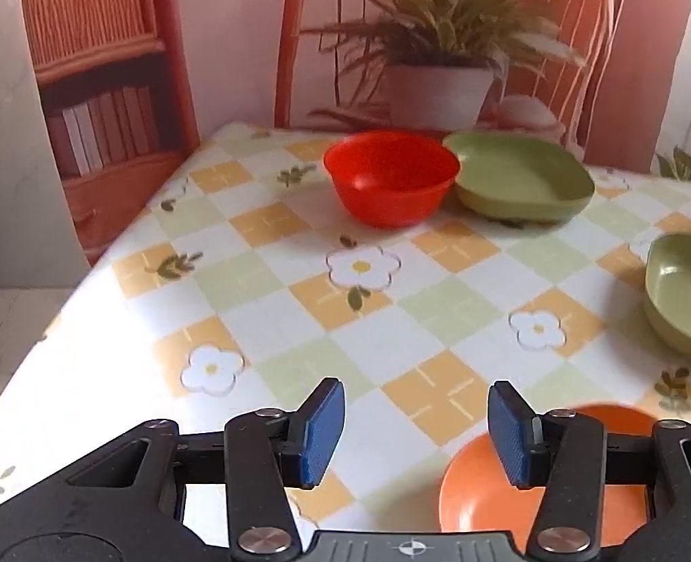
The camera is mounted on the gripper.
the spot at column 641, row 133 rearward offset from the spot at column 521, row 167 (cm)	10.9
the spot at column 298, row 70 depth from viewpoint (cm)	61.3
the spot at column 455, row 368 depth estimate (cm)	32.7
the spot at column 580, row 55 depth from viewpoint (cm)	57.0
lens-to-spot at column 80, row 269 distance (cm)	118.3
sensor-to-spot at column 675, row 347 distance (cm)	30.8
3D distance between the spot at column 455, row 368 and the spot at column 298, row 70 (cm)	45.6
